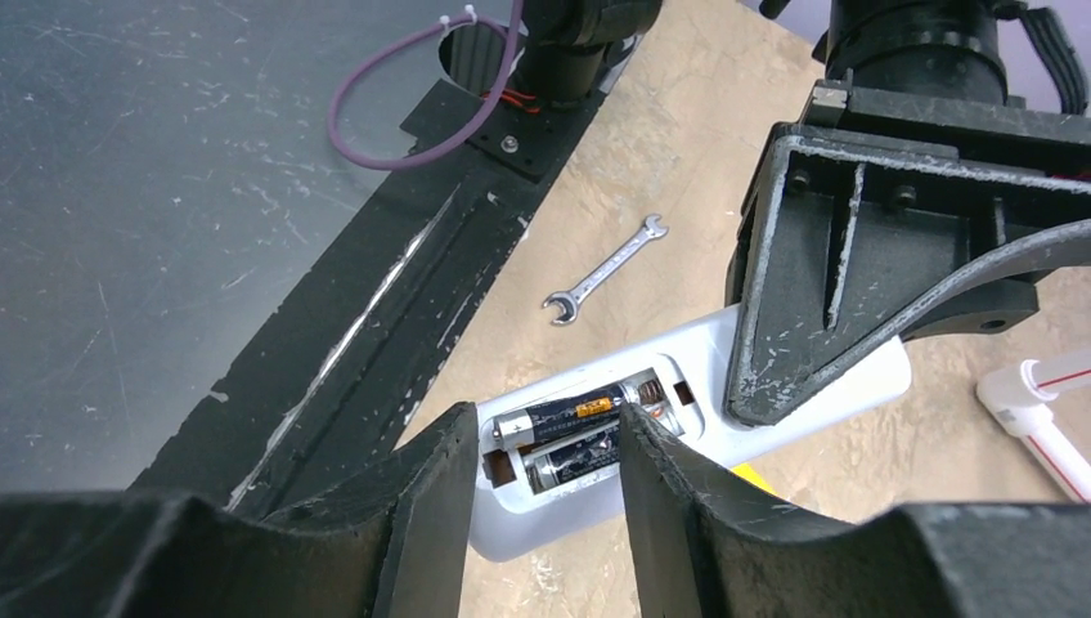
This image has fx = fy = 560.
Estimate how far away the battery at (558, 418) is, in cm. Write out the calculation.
Real size ≈ 4.9 cm
Edges: (493, 436), (663, 390)
Size in pixels = √((663 - 493)² + (436 - 390)²) = 176 px
Depth = focal length · real size / size in pixels = 560 · 4.9 / 176 = 15.6 cm
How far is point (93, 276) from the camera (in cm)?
33.8
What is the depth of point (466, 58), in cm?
48.2
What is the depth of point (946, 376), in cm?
46.4
